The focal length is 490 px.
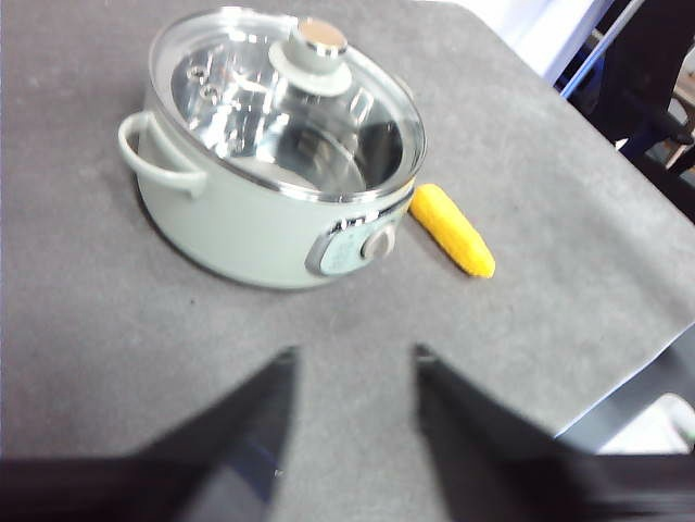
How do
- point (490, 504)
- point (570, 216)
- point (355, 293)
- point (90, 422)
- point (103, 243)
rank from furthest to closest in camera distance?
point (570, 216), point (355, 293), point (103, 243), point (90, 422), point (490, 504)

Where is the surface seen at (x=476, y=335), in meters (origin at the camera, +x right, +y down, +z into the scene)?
(0.127, 0.078, 0.519)

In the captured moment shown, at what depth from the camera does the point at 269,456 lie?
0.340 ft

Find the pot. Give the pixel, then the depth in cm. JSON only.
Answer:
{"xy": [255, 206], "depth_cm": 35.9}

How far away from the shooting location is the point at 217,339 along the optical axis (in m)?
0.416

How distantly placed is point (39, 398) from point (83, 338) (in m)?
0.051

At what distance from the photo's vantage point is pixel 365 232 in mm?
401

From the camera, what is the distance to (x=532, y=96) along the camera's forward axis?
3.063 feet

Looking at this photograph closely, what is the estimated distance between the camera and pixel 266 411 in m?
0.099

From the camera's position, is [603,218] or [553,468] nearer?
[553,468]

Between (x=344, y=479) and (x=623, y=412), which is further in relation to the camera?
(x=623, y=412)

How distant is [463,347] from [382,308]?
0.092 meters

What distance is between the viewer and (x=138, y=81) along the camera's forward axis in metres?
0.578

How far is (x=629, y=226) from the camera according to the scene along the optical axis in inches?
30.14

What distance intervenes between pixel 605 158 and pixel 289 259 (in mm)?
715

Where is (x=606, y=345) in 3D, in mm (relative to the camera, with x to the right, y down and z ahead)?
(294, 98, 581)

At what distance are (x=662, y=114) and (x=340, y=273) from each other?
48.15 inches

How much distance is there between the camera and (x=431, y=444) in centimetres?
11.1
